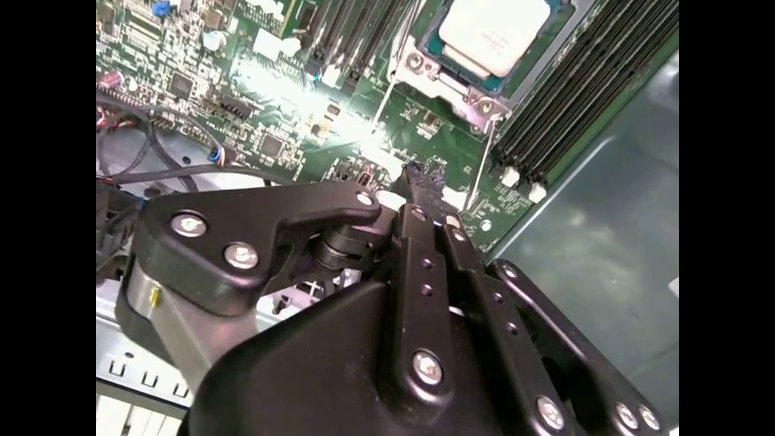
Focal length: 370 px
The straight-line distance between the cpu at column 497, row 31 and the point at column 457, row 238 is 12 cm.
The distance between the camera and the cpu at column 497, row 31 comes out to 18 cm.
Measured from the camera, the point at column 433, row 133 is 21 cm away.
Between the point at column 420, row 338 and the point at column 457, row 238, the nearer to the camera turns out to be the point at column 420, row 338.
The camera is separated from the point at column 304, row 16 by 17 cm.
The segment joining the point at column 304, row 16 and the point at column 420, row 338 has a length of 16 cm.
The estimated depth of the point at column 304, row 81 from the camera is 20 cm.
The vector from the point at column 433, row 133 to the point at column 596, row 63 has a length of 9 cm.
